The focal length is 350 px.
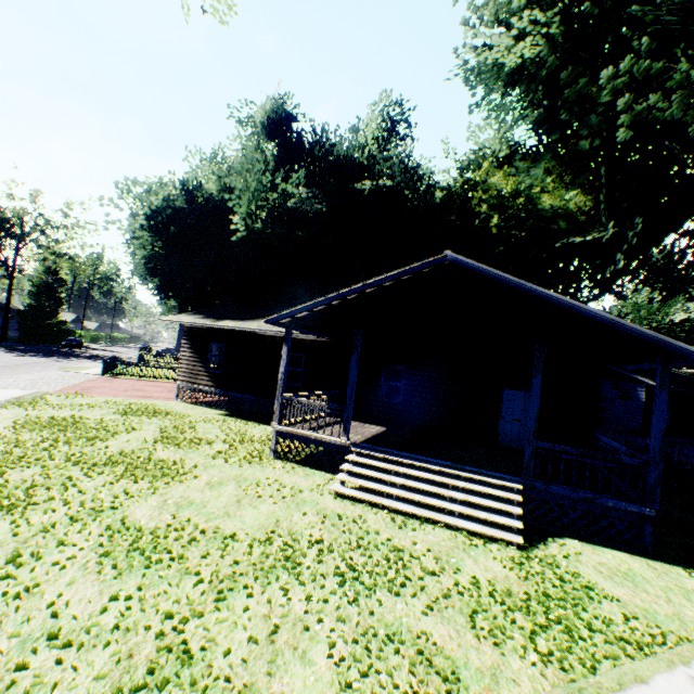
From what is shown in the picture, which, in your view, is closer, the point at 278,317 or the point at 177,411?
the point at 278,317

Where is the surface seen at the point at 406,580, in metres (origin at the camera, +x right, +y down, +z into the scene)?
(0.97, 3.85, 5.72)

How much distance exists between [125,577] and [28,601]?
1.03m

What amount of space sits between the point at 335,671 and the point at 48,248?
6811 cm

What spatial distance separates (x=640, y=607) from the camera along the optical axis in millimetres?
5805

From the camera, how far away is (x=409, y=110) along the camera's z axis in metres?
22.4

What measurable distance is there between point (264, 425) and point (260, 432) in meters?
1.57

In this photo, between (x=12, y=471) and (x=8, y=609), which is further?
(x=12, y=471)

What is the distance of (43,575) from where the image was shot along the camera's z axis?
4.79 meters

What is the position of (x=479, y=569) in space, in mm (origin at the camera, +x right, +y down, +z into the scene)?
(2424, 4066, 6332)

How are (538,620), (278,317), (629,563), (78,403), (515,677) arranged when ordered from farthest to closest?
(78,403) > (278,317) > (629,563) > (538,620) > (515,677)

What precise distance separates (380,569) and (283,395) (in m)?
6.67

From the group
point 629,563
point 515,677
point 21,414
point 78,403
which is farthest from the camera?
point 78,403

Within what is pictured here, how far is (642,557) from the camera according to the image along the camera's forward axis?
25.1 feet

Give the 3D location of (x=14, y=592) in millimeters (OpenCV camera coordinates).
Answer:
(-4235, 3130, 4422)

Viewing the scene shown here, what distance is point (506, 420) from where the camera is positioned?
44.2 feet

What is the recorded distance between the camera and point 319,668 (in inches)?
153

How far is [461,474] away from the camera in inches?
351

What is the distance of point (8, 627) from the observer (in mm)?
3914

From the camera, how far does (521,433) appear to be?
13266 millimetres

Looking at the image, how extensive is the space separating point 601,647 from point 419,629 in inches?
100

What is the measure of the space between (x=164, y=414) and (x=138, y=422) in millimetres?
1900

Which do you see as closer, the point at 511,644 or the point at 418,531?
the point at 511,644
